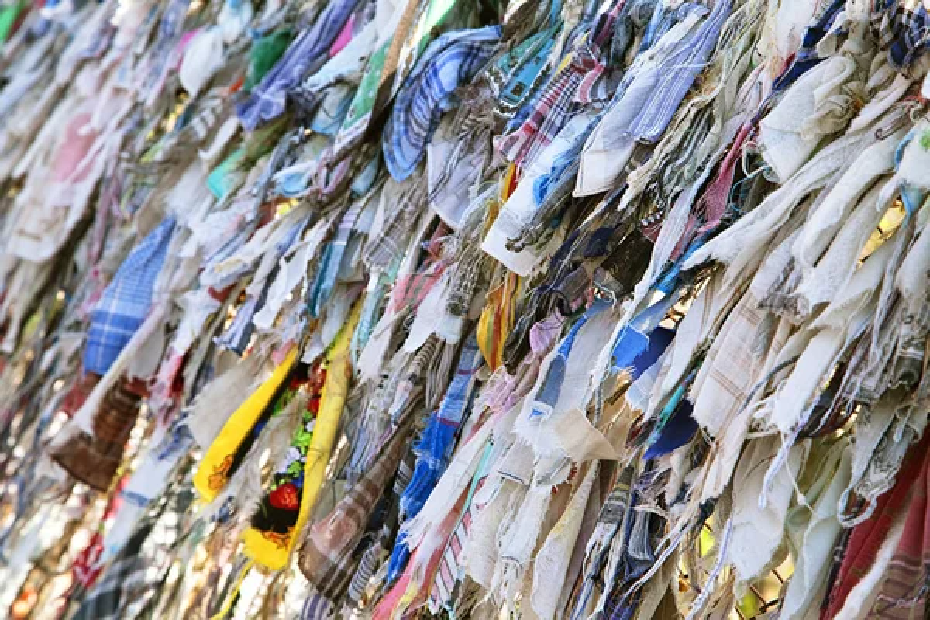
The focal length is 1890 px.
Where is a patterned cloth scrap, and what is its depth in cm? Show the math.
Position in the image: (437, 444)
Edges: (388, 580), (475, 335)
Size in pixels = sqrt((475 - 388)**2 + (580 - 335)**2) = 260 px
True size ~ 21.9 cm
Distance from the camera = focal length * true size / size in pixels = 1890 * 21.9 / 260 = 159.2 cm
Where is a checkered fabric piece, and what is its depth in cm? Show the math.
Position in the image: (126, 299)
Edges: (89, 371), (169, 217)
Size in pixels = sqrt((169 - 89)**2 + (371 - 217)**2) = 174 px
True size ~ 18.6 cm
Distance from the camera = focal length * true size / size in pixels = 1890 * 18.6 / 174 = 202.0 cm
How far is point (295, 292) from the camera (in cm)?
178.7
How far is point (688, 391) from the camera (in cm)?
136.8
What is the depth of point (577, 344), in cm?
147.0
